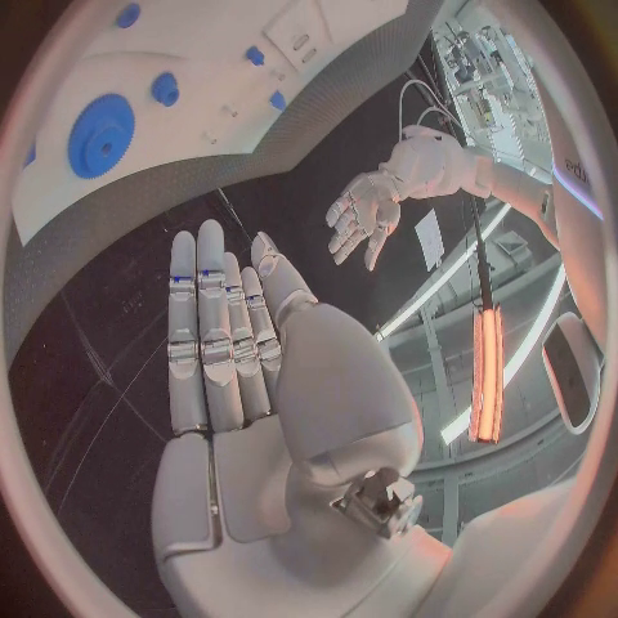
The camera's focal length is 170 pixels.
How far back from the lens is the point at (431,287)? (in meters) 2.145
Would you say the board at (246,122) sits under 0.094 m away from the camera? Nope.
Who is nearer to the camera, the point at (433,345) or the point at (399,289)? point at (399,289)
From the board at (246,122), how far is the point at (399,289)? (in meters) 1.221
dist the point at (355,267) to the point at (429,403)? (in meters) 2.413
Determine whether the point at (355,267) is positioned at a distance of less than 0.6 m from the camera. Nope.
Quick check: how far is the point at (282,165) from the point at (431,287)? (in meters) 2.547
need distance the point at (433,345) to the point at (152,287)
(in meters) 2.972
